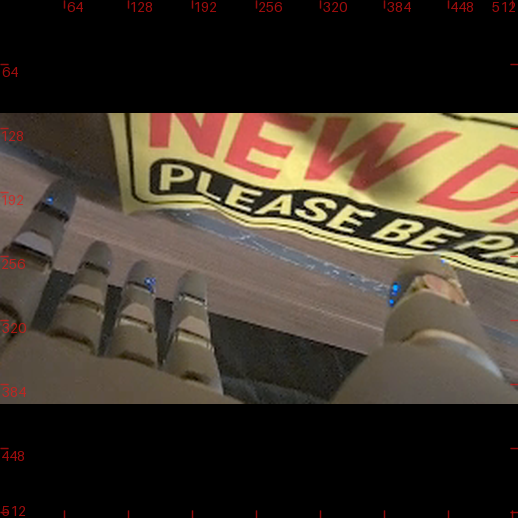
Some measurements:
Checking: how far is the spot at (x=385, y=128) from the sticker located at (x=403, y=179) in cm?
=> Roughly 2.9cm in a straight line.
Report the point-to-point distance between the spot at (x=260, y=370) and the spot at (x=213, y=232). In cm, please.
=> My estimate is 36.1cm.
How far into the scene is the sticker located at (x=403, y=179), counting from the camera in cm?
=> The camera is 14.4cm from the sticker located at (x=403, y=179).
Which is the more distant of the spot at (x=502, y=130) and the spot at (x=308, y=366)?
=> the spot at (x=308, y=366)
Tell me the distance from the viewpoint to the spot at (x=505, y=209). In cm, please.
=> Around 15.7cm.
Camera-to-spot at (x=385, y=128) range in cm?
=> 11.9cm.
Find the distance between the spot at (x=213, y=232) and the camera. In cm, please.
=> Looks like 22.8cm.
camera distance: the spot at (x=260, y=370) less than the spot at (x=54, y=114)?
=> no
